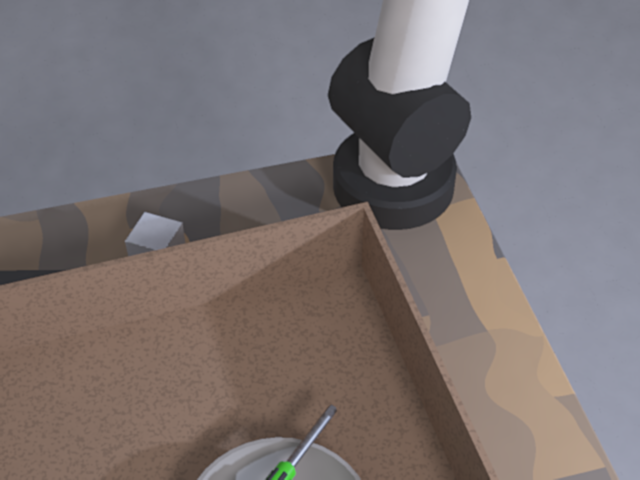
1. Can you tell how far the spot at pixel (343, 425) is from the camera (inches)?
roughly 31.1 in
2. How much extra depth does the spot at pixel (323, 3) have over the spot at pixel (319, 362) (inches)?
roughly 63.0 in
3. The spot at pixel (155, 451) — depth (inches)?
roughly 30.6 in
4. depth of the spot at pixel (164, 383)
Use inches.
roughly 32.2 in
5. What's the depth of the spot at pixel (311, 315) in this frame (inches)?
roughly 33.9 in
